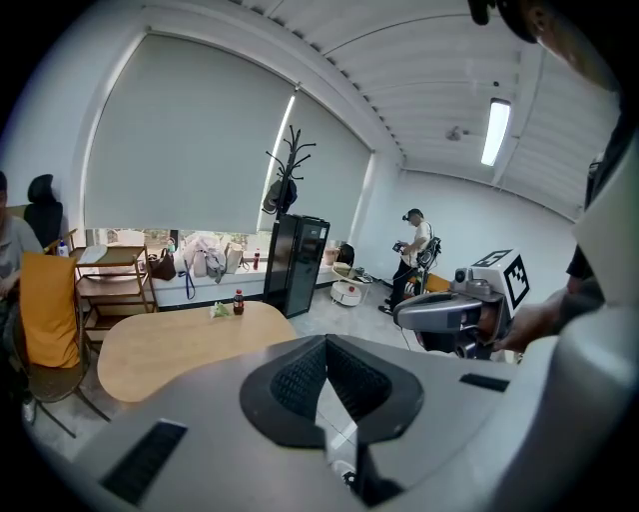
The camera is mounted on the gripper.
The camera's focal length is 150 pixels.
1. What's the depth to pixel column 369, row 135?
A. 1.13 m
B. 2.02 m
B.
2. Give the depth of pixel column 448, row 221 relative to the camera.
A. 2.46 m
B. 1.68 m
A.
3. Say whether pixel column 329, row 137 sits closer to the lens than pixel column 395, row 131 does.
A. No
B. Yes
B.
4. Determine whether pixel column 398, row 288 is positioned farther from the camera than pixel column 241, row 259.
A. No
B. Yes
B.
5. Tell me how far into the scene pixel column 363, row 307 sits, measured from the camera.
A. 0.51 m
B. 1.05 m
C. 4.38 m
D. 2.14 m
D.
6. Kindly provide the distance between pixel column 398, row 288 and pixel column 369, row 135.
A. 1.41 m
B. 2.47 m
B.
